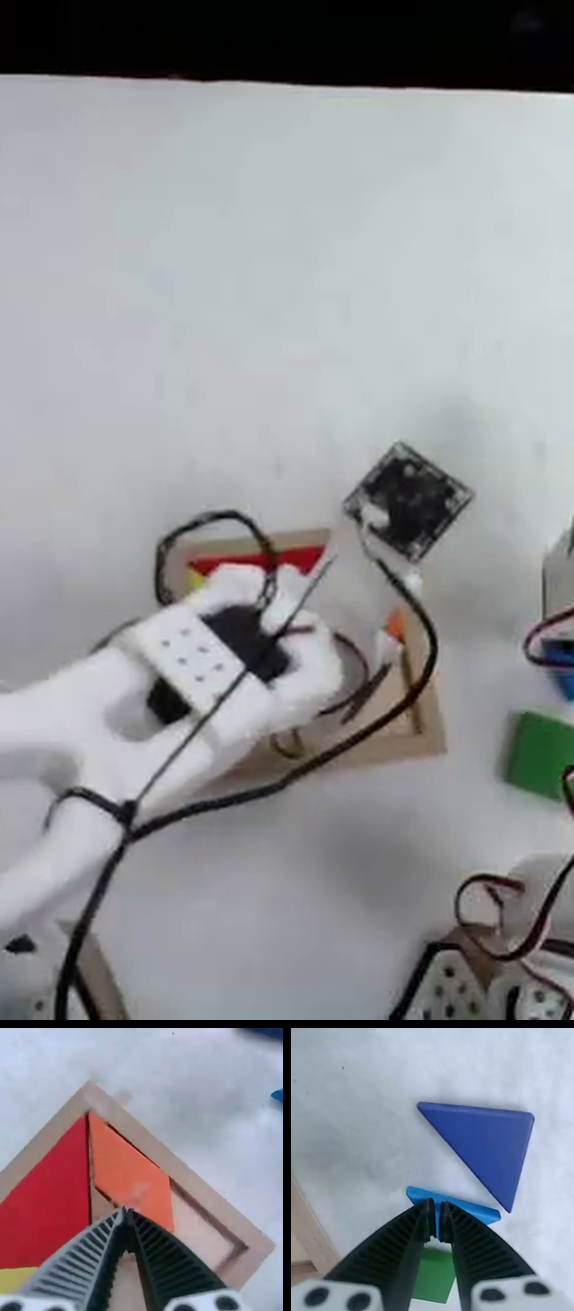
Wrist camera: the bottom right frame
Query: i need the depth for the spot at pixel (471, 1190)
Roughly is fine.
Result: 13 cm
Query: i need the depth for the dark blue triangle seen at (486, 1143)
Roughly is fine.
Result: 11 cm
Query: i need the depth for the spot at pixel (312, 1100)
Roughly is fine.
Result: 11 cm
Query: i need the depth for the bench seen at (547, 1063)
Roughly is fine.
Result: 10 cm
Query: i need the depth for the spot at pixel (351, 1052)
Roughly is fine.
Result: 10 cm
